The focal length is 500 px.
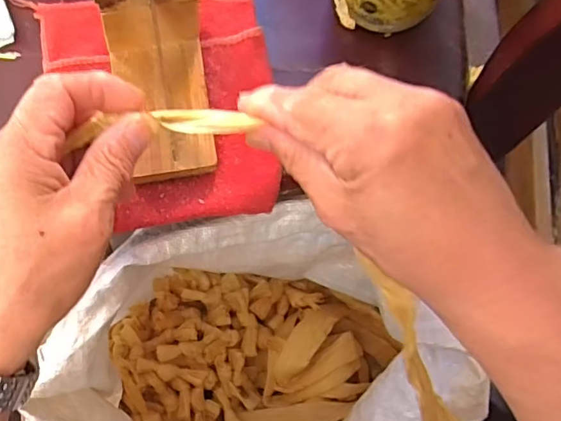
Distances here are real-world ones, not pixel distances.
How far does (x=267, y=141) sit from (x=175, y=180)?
0.286 feet

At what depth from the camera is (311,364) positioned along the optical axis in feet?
1.781

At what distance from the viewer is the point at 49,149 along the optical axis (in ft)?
0.669

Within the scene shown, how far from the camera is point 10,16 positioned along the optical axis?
0.349 meters

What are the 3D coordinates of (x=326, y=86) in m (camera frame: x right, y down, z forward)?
(0.017, -0.056, 0.258)

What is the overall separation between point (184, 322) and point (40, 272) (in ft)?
1.152

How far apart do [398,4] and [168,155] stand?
0.171 meters

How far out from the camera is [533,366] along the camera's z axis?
224 millimetres

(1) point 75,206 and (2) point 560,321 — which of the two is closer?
(1) point 75,206

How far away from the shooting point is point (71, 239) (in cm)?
19.7

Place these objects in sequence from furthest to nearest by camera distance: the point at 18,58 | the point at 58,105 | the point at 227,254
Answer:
the point at 227,254 > the point at 18,58 > the point at 58,105

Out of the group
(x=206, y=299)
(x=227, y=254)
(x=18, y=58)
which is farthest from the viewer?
(x=206, y=299)

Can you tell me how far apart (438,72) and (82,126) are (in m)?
0.249

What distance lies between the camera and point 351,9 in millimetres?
378

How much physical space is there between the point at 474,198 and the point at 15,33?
12.42 inches

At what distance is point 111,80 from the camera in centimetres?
23.5

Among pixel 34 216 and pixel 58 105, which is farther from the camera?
pixel 58 105

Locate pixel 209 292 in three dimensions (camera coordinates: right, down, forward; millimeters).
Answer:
(-81, 92, 547)

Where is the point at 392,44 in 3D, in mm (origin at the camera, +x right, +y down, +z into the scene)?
(69, -109, 393)

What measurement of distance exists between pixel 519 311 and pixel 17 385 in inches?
8.44

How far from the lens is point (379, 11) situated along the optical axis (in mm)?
370

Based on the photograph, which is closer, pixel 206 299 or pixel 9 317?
pixel 9 317

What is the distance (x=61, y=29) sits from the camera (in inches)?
13.73
